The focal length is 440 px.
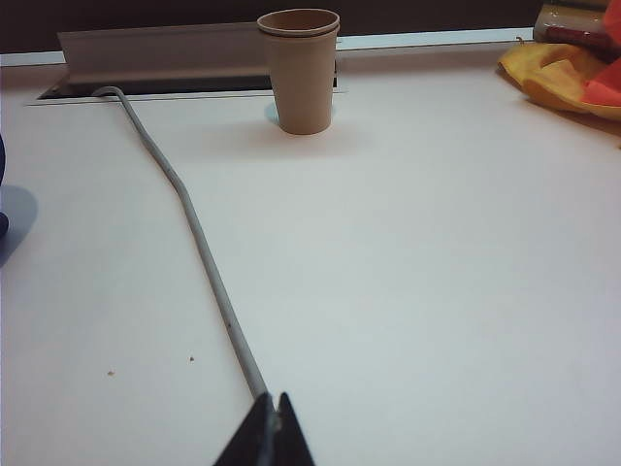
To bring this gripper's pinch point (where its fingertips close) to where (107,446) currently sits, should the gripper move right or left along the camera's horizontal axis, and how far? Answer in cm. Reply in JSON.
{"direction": "left", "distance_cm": 8.7}

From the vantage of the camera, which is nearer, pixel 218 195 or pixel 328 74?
pixel 218 195

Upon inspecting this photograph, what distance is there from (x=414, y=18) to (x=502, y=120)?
23.9 cm

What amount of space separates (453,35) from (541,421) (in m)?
0.56

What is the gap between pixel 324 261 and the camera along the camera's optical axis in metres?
0.29

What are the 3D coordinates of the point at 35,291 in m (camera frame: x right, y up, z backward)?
(-0.180, -0.039, -0.284)

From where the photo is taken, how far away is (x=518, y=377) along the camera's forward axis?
21.8 centimetres

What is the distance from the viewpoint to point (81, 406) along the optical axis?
0.22 metres

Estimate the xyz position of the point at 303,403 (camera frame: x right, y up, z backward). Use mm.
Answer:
(-6, -83, -214)

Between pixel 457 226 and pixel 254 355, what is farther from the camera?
pixel 457 226

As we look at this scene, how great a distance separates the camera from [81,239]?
326 millimetres

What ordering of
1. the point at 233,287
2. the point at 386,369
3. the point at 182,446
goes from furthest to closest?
the point at 233,287 → the point at 386,369 → the point at 182,446

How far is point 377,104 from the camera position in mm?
495

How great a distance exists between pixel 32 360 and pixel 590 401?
0.936 ft

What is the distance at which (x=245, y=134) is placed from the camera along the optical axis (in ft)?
1.48

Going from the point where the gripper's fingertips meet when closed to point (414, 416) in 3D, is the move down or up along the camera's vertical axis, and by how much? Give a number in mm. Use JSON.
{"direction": "down", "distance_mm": 49}

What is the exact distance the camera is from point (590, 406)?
8.00 inches

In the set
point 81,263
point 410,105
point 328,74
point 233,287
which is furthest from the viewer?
point 410,105

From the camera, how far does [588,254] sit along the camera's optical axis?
0.28 metres

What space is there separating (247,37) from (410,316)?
1.550 ft

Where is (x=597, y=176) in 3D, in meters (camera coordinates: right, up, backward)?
(0.226, 0.044, -0.356)

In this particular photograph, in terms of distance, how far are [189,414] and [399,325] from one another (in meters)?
0.12

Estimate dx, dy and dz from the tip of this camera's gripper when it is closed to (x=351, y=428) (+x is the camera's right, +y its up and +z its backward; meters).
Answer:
(0.025, -0.053, -0.108)

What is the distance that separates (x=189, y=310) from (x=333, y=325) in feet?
0.29

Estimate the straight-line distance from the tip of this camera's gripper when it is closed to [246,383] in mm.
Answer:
138

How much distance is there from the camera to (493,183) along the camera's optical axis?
35.5 centimetres

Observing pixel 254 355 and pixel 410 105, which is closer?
pixel 254 355
